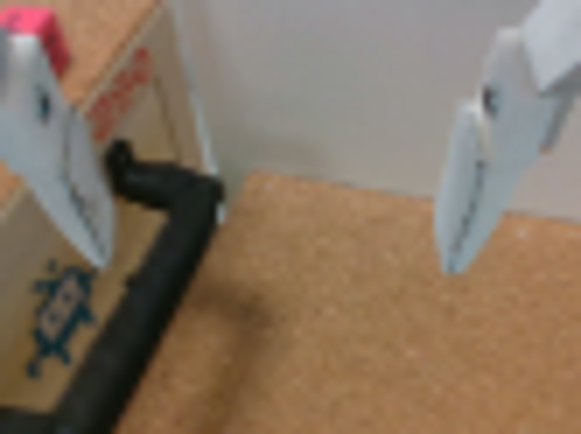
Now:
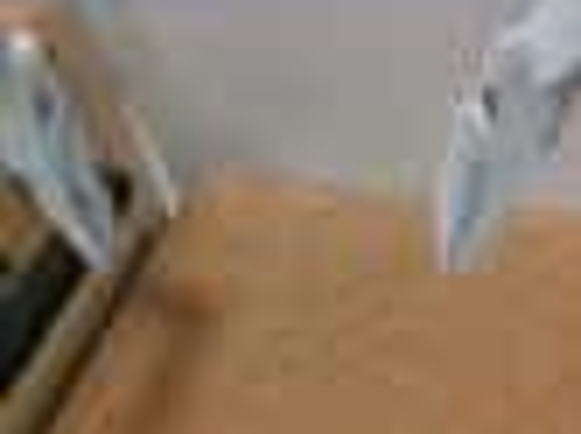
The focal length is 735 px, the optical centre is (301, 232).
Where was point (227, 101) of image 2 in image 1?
[290, 106]
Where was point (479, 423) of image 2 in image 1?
[540, 433]
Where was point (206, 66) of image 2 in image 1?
[275, 72]
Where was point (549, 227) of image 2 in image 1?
out of view
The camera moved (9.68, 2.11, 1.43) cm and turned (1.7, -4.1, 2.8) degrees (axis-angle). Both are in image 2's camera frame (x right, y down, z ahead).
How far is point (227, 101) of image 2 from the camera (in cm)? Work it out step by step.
Match in image 1: (290, 106)
Lens distortion: small
Corrected for the turn = (290, 106) rotated by (-1.7, 4.1, -2.8) degrees = (337, 128)
Disparity in x = 337 - 227 = 110 px
Pixels from centre = 337 - 301 = 36 px
Depth = (focal length * move right - pixels from centre * move ahead) / disparity = (735 * 9.68 - 36 * 1.43) / 110 = (7114.8 - 51.48) / 110 = 7063.32 / 110 = 64.2 cm
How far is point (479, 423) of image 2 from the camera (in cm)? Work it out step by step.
Match in image 1: (540, 433)
Lens distortion: small
Corrected for the turn = (540, 433) rotated by (-1.7, 4.1, -2.8) degrees = (613, 449)
Disparity in x = 613 - 479 = 134 px
Pixels from centre = 613 - 301 = 312 px
Depth = (focal length * move right - pixels from centre * move ahead) / disparity = (735 * 9.68 - 312 * 1.43) / 134 = (7114.8 - 446.16) / 134 = 6668.64 / 134 = 49.8 cm
